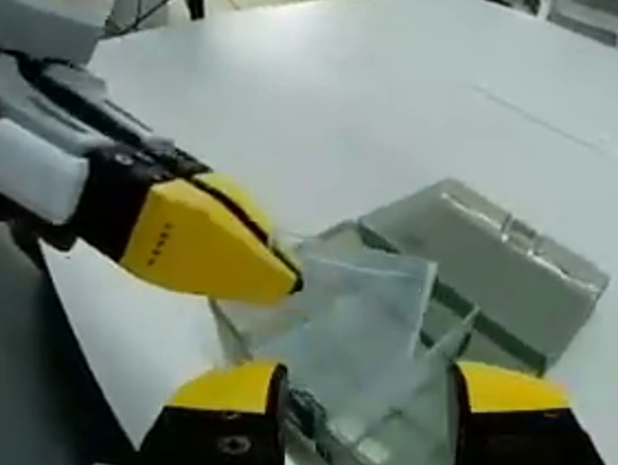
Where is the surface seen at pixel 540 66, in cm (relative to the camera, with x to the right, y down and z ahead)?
(41.7, -28.9, 71.8)

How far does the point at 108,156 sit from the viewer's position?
112 mm

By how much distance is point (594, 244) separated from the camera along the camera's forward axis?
1.207 feet

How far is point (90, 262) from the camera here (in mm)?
333

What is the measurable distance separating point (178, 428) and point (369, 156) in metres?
0.409

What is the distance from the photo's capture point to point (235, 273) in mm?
123

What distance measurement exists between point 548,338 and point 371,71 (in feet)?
1.614

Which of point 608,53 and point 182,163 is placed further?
point 608,53

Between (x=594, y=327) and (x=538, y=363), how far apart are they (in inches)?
4.22

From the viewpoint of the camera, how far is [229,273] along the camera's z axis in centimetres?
12.3

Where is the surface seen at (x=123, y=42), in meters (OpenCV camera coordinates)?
(-0.325, -0.310, 0.698)

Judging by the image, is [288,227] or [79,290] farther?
[288,227]

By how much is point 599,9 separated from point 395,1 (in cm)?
147.3

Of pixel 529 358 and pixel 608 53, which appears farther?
pixel 608 53

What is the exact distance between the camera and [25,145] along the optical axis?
10.1 cm

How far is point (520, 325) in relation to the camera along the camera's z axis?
0.893ft

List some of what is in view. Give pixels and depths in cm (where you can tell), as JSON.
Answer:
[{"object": "clear divider", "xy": [356, 310]}, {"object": "fixture", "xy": [491, 275], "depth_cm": 31.2}]

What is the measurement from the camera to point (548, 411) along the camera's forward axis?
0.255ft
